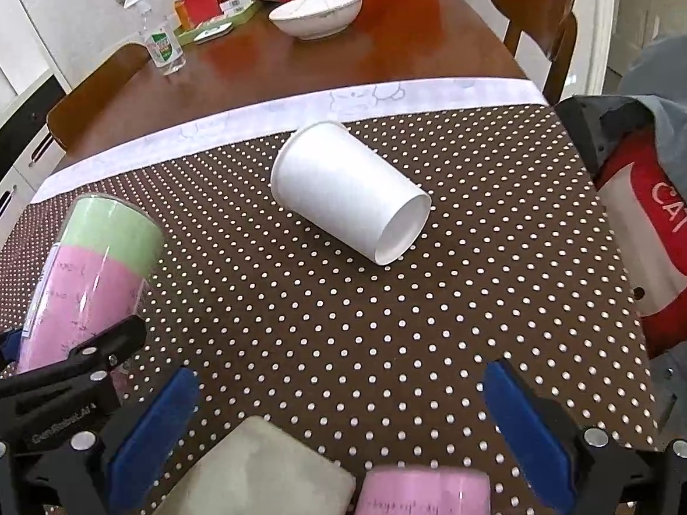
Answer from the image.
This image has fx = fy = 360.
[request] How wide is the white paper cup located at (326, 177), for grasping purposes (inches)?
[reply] 2.3 inches
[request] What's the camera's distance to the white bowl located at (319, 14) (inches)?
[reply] 18.1 inches
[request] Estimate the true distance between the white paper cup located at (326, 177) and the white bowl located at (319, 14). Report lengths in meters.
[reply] 0.419 meters
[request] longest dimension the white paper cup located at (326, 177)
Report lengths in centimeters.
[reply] 10.6 centimeters
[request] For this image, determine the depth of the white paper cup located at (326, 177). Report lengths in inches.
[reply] 8.4 inches
